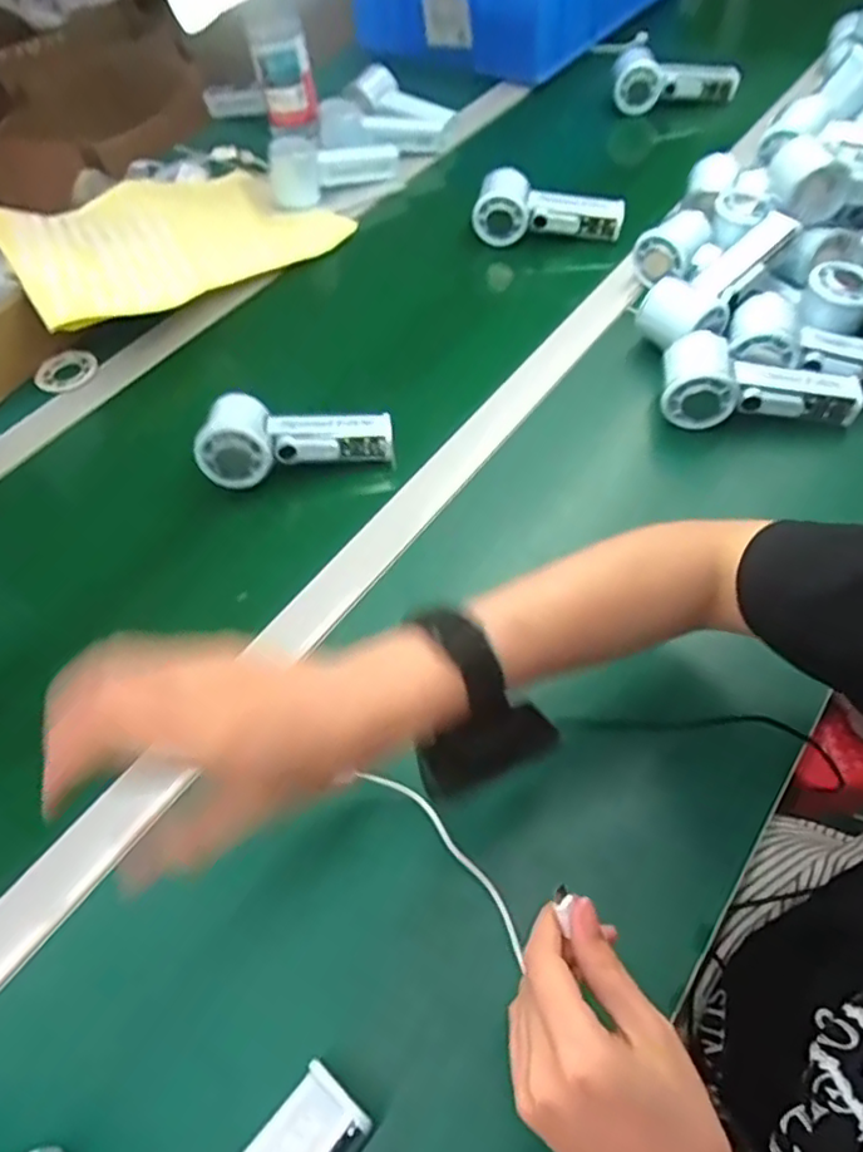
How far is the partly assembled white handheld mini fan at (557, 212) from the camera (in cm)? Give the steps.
Opposite edges: (476, 198), (617, 240)
Real size ≈ 15.3 cm
Size in the image = √((617 − 476)² + (240 − 198)²) = 147 px
Focal length ≈ 710 px
Distance = focal length × real size ÷ size in the image = 710 × 15.3 ÷ 147 = 73.9 cm
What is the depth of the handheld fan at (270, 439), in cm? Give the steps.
Opposite edges: (193, 441), (393, 441)
Real size ≈ 16.5 cm
Size in the image = 393 − 193 = 200 px
Distance = focal length × real size ÷ size in the image = 710 × 16.5 ÷ 200 = 58.6 cm
